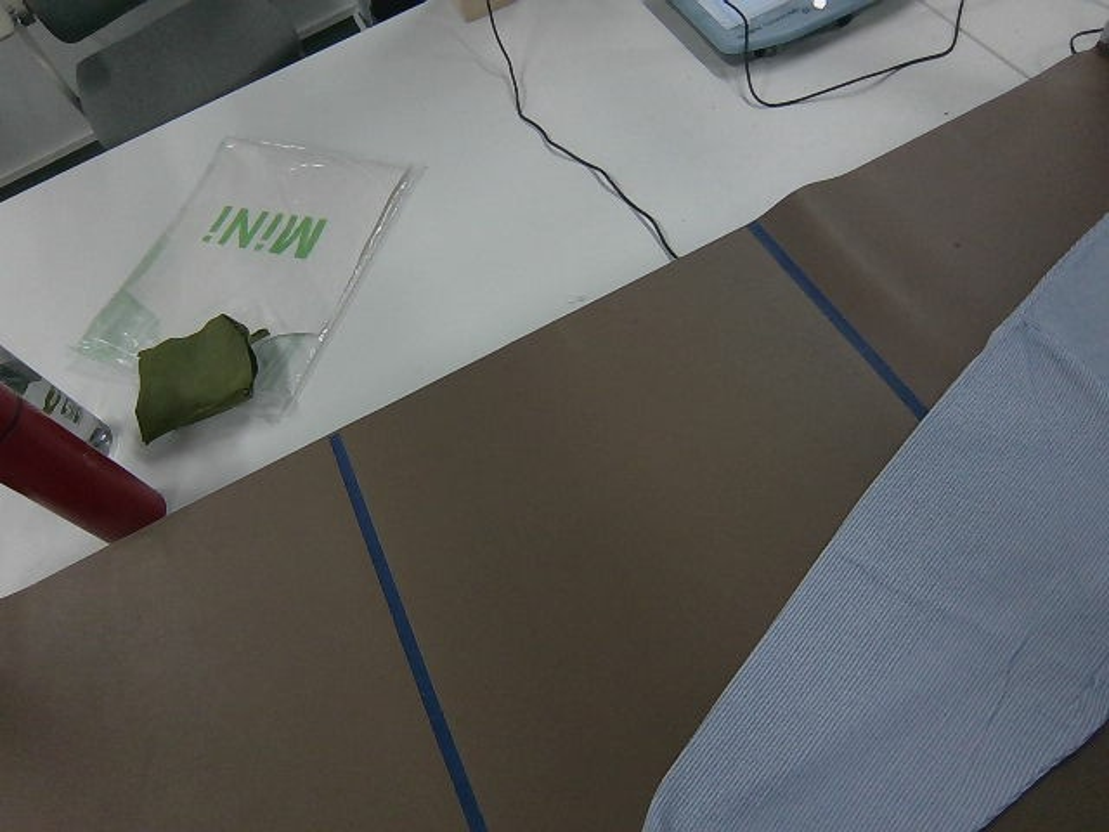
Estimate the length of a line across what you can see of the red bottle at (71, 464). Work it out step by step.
Actual size ≈ 6.5 cm
Edges: (43, 506), (88, 440)
Apparent size = √((88 - 43)² + (506 - 440)²) = 80 px
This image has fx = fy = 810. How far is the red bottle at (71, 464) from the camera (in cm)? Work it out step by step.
Depth = focal length · actual size / apparent size = 810 · 6.5 / 80 = 65.8 cm
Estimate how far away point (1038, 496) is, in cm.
54.0
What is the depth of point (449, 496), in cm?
62.4
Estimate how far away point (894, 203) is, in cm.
68.4
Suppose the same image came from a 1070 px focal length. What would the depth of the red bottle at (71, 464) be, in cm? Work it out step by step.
Depth = focal length · actual size / apparent size = 1070 · 6.5 / 80 = 86.9 cm
